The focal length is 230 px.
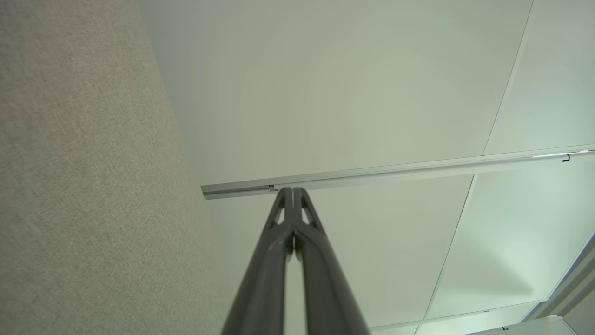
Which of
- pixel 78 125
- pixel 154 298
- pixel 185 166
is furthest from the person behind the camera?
pixel 185 166

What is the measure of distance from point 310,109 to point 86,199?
594 millimetres

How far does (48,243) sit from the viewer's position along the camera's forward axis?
14.1cm

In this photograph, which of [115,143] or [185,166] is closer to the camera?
[115,143]

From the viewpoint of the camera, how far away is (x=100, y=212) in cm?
18.8

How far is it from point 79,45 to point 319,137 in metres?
0.605

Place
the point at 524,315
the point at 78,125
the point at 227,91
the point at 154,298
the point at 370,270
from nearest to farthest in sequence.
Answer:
1. the point at 78,125
2. the point at 154,298
3. the point at 227,91
4. the point at 370,270
5. the point at 524,315

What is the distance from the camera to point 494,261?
1149 mm

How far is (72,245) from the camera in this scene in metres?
0.158

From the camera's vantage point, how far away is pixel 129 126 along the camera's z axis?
0.793 feet

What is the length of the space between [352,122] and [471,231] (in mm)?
800

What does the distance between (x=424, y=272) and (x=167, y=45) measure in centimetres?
137.3

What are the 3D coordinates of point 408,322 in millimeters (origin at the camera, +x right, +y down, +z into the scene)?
(655, 878, 1338)

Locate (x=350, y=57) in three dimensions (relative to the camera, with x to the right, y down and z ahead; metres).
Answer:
(0.141, -0.330, 0.627)

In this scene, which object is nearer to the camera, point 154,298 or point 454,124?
point 154,298

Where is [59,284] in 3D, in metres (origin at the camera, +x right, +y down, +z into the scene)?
(-0.165, 0.075, 0.144)

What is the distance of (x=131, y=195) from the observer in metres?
0.229

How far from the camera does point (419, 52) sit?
24.95 inches

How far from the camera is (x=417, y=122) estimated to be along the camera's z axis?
2.411ft

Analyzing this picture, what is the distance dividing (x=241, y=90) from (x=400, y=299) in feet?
4.220

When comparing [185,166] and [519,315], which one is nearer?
[185,166]

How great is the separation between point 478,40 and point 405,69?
0.219m

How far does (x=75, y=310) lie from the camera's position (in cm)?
15.3
